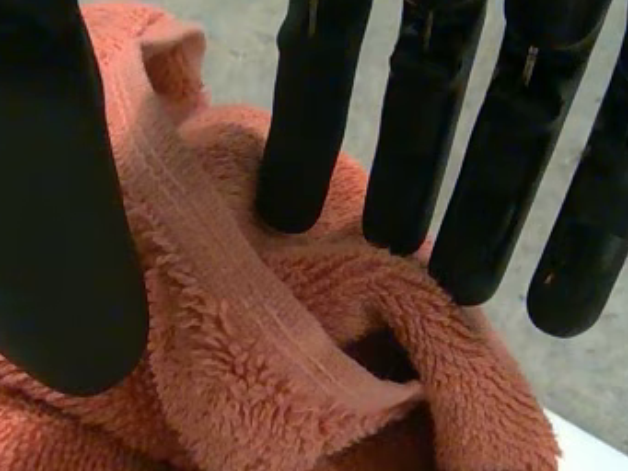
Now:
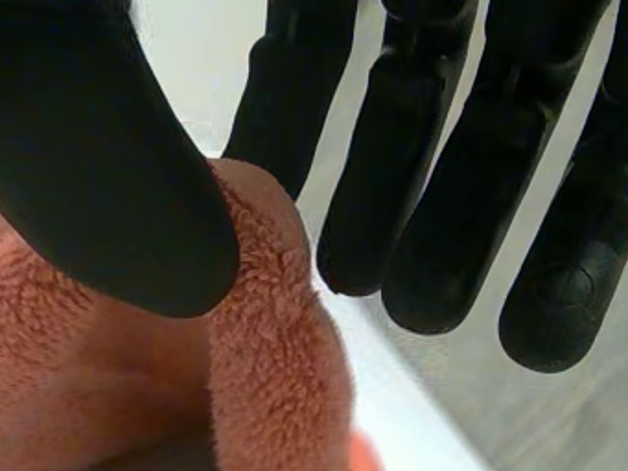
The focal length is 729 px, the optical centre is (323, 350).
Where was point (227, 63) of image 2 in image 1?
out of view
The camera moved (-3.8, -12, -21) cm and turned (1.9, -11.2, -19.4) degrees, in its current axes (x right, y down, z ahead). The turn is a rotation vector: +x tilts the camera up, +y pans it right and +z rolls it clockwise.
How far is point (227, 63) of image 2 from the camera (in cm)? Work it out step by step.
In image 1: out of view, so can't triangulate
Estimated depth ≈ 89.4 cm
